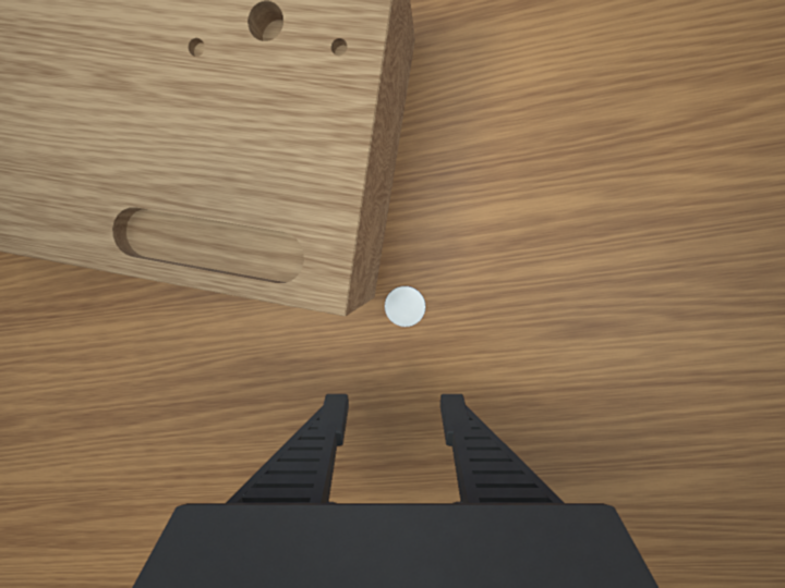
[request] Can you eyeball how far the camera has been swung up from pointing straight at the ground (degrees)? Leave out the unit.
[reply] 10
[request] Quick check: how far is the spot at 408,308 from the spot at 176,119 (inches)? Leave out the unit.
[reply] 5
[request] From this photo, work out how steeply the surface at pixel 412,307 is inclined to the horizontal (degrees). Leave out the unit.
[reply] 0
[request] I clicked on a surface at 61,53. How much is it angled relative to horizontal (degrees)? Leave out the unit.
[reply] 0
